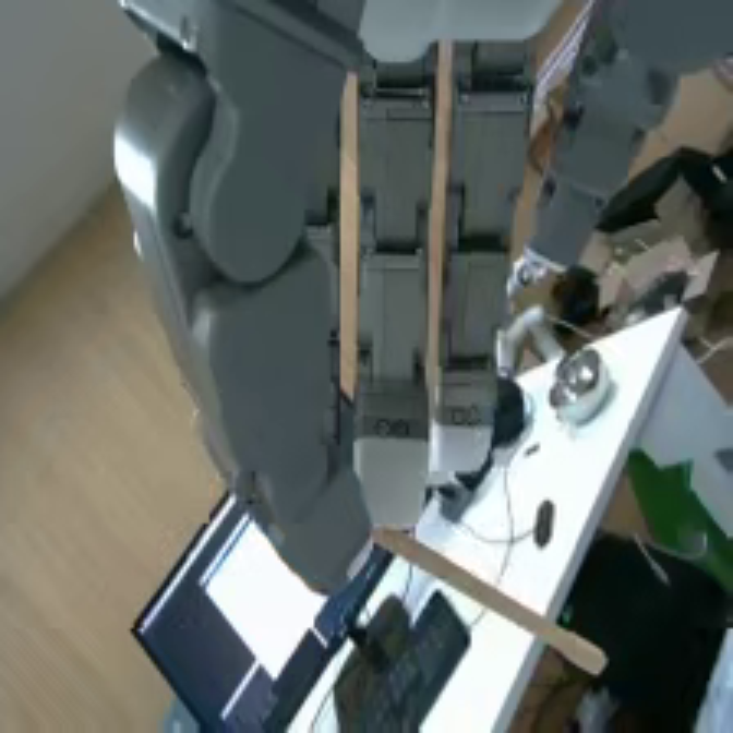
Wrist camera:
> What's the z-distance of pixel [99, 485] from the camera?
2.35 m
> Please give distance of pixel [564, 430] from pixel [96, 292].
2.55 m
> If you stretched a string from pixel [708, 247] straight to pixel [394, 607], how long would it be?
2.01 m
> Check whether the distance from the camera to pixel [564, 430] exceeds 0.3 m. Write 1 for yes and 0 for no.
1
